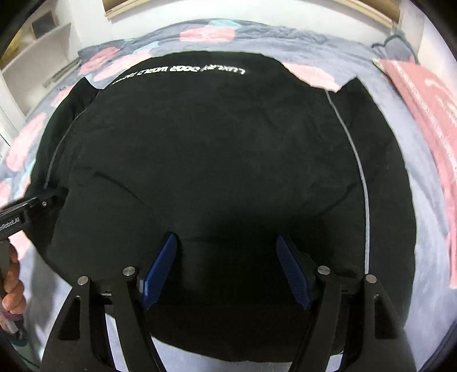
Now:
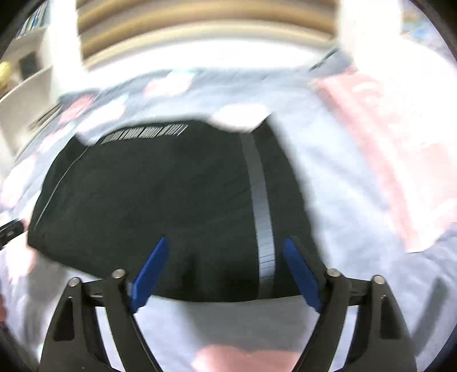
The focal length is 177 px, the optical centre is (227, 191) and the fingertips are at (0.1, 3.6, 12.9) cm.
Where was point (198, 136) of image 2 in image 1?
[271, 79]
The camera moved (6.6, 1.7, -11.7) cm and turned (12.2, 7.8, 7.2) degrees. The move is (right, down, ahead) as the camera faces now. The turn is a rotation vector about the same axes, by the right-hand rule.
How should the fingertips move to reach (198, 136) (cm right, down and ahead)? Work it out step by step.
Match in image 1: (271, 79)
Lens distortion: too large to triangulate
Depth ≈ 29.8 cm
Right of the camera ≈ -5.1 cm
Down from the camera ≈ -9.6 cm
Offset = (right, down, depth) - fingertips = (-5.1, -9.6, 29.8) - (0.1, 3.6, 12.9) = (-5.2, -13.2, 16.9) cm
Between the fingers? no
